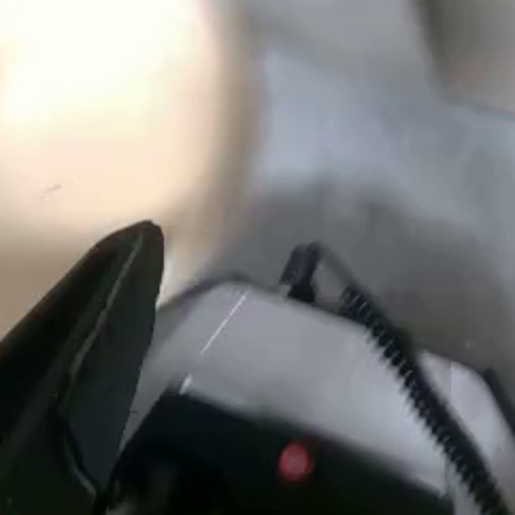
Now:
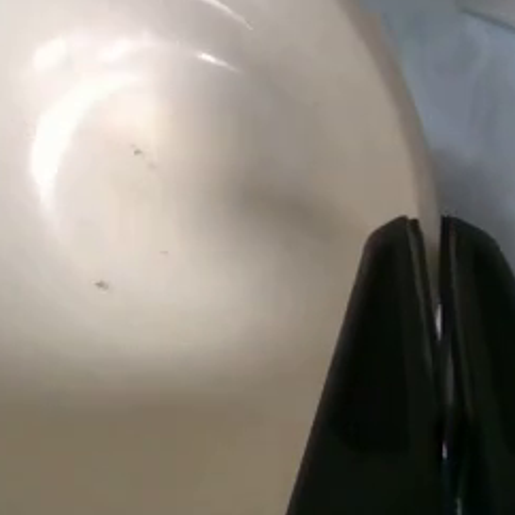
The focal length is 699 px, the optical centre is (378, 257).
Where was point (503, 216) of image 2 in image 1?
[498, 279]
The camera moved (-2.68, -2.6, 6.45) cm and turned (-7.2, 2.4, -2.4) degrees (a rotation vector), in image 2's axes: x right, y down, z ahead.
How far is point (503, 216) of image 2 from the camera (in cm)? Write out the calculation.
In image 1: (498, 279)
Lens distortion: small
Corrected for the turn = (498, 279) rotated by (7.2, -2.4, 2.4) degrees = (469, 196)
Parallax in x = 469 - 503 = -34 px
Pixels from centre = 469 - 378 = 91 px
Depth = (focal length * move right - pixels from centre * move ahead) / parallax = (699 * (-2.68) - 91 * 6.45) / (-34) = (-1873.32 - 586.95) / (-34) = -2460.27 / (-34) = 72.4 cm
